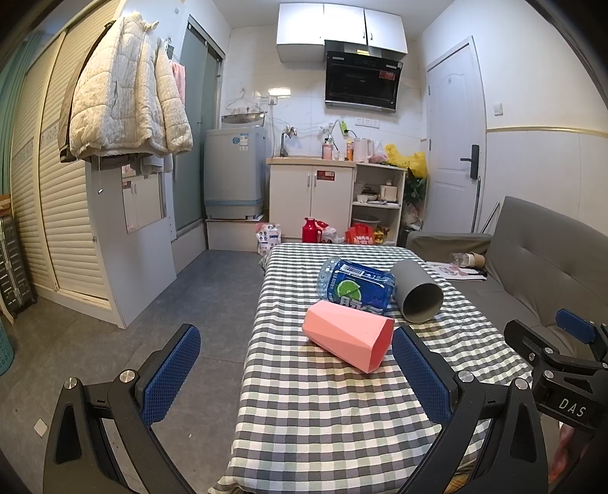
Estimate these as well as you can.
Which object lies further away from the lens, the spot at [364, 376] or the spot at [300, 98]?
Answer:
The spot at [300, 98] is the more distant one.
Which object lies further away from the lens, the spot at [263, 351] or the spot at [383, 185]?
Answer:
The spot at [383, 185] is the more distant one.
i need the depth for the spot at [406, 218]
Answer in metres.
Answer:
About 2.15 meters.
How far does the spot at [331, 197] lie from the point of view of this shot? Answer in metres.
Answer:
Roughly 1.91 meters from the viewpoint.
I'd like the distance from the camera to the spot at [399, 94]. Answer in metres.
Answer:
I'd estimate 1.79 meters.
